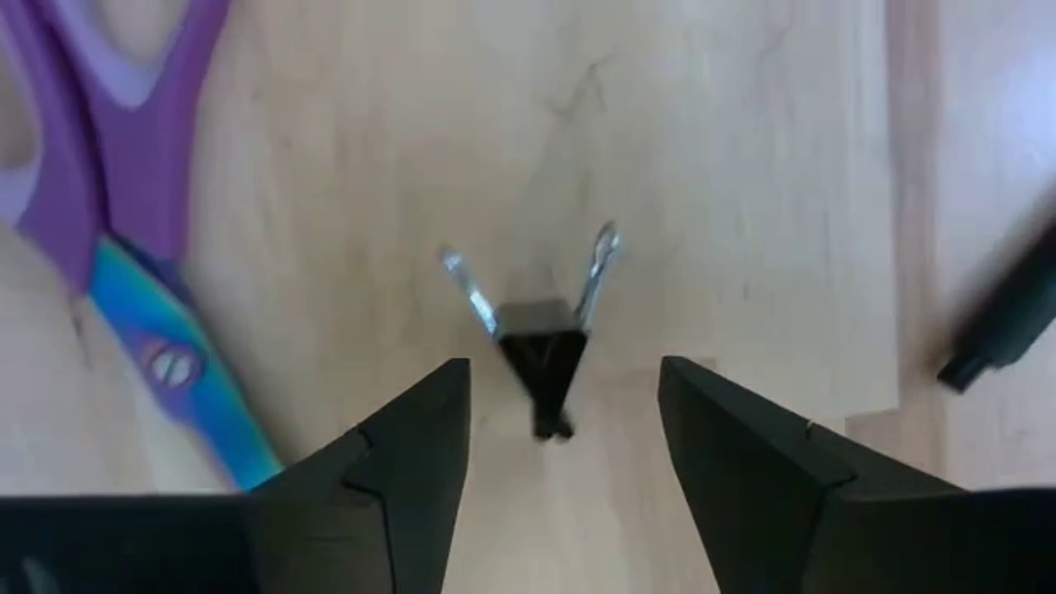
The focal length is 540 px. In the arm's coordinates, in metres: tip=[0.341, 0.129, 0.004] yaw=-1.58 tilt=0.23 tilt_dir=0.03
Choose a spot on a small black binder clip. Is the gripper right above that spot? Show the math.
Small black binder clip: at (537, 350)
Where the gripper would land: (575, 379)
Offset right in the image ≈ -0.008 m
Offset up in the image ≈ 0.007 m
Image right, in the arm's axes = (cos(yaw), sin(yaw)) = (cos(-1.58), sin(-1.58)) = (-0.009, -1.000)
Image up, in the arm's axes = (-sin(yaw), cos(yaw)) = (1.000, -0.009)
Move = offset right * image right + offset up * image up = -0.008 * (-0.009, -1.000) + 0.007 * (1.000, -0.009) = (0.007, 0.008) m
Target = tip + move = (0.341, 0.129) + (0.007, 0.008) = (0.348, 0.137) m
Length of the move = sqrt(0.007^2 + 0.008^2) = 0.011 m
Lined up (within 0.02 m)? 0.011 < 0.02, so yes
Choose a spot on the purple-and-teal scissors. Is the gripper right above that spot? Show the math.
Purple-and-teal scissors: at (99, 215)
Where the gripper would land: (575, 379)
Offset right in the image ≈ -0.093 m
Offset up in the image ≈ 0.035 m
Image right, in the arm's axes = (cos(yaw), sin(yaw)) = (cos(-1.58), sin(-1.58)) = (-0.009, -1.000)
Image up, in the arm's axes = (-sin(yaw), cos(yaw)) = (1.000, -0.009)
Move = offset right * image right + offset up * image up = -0.093 * (-0.009, -1.000) + 0.035 * (1.000, -0.009) = (0.036, 0.093) m
Target = tip + move = (0.341, 0.129) + (0.036, 0.093) = (0.377, 0.222) m
Length of the move = sqrt(0.036^2 + 0.093^2) = 0.100 m
Lined up (within 0.02 m)? 0.100 >= 0.02, so no
